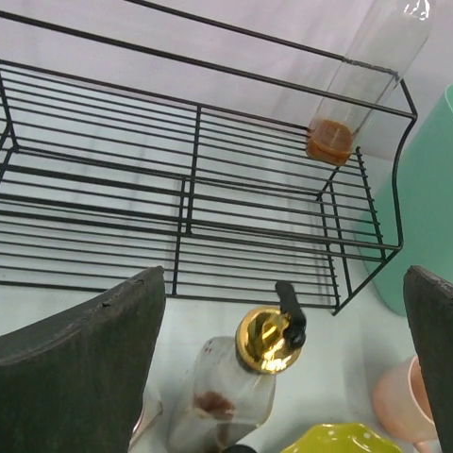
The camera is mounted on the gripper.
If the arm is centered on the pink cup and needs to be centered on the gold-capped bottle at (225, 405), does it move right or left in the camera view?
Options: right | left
left

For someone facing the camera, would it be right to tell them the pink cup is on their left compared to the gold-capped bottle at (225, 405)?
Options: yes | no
yes

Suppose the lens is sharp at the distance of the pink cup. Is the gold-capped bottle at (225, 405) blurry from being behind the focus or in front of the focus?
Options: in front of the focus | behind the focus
in front of the focus

